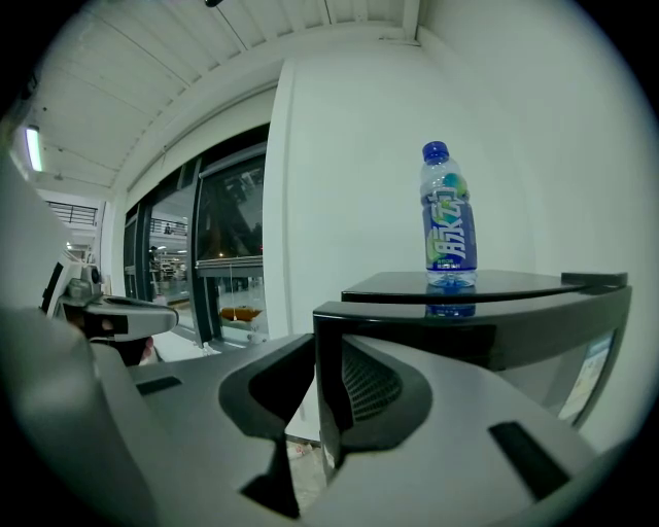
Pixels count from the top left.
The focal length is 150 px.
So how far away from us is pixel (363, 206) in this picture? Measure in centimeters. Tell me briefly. 51.6 cm from the camera.
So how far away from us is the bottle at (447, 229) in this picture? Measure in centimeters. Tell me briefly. 16.6 cm from the camera.
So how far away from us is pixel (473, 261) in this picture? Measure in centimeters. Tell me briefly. 15.7 cm from the camera.
